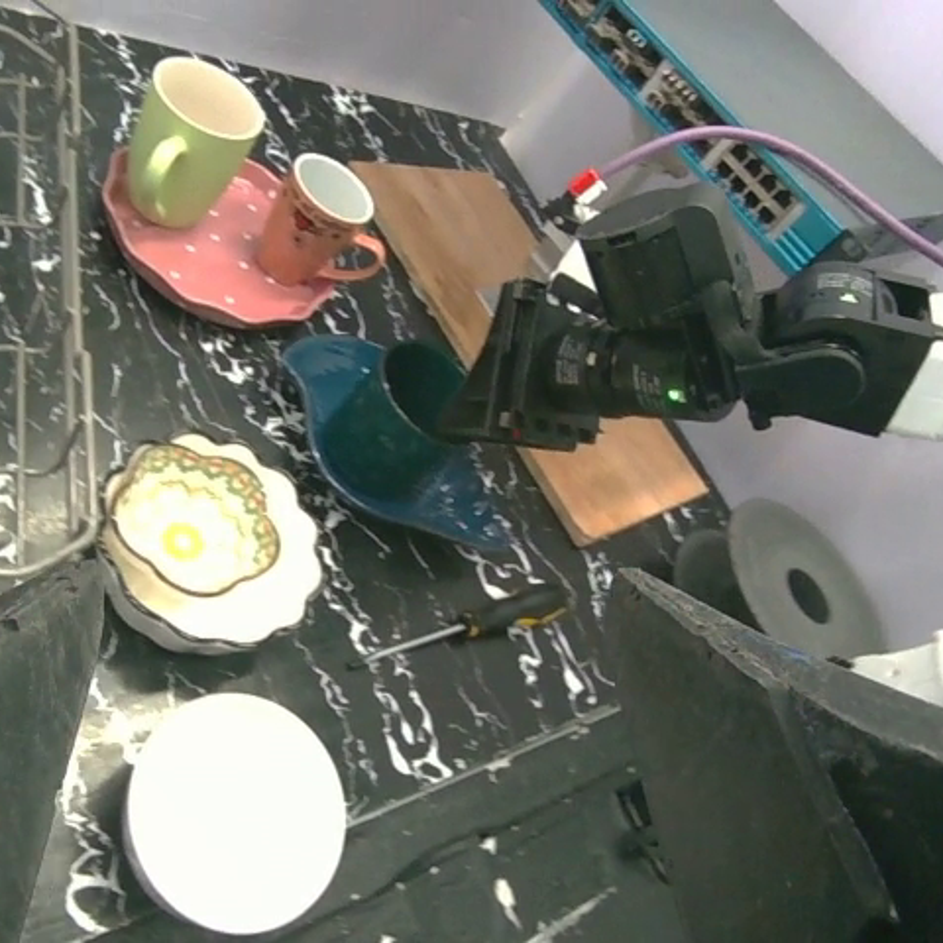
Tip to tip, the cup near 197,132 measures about 4.6 inches.
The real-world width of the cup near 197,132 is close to 3.0 inches.
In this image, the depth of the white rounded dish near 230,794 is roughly 16.1 inches.
